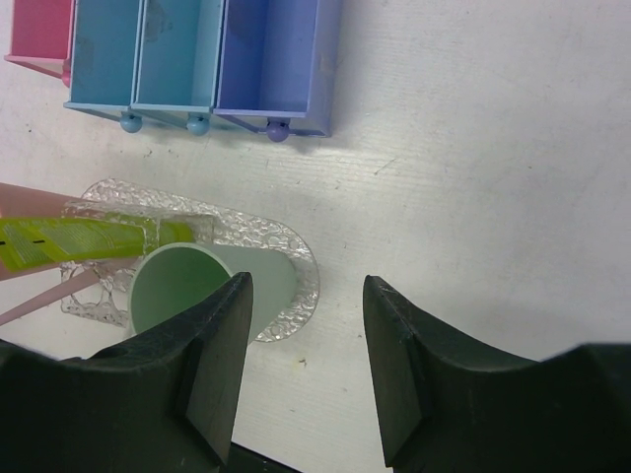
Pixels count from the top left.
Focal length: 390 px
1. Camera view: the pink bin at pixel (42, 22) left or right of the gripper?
left
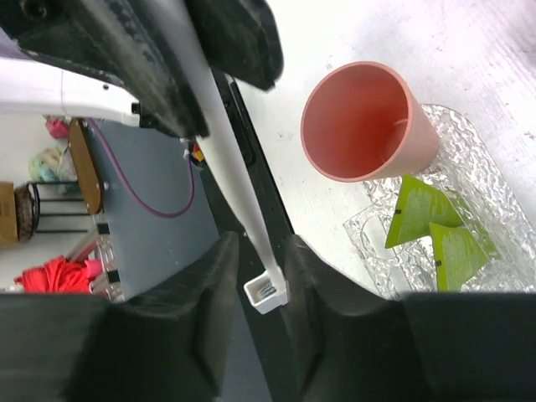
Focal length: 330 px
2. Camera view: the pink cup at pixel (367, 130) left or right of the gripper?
right
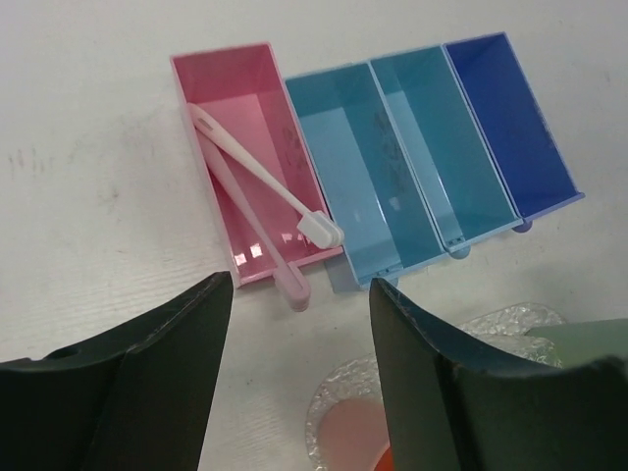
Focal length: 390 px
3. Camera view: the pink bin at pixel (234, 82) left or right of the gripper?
left
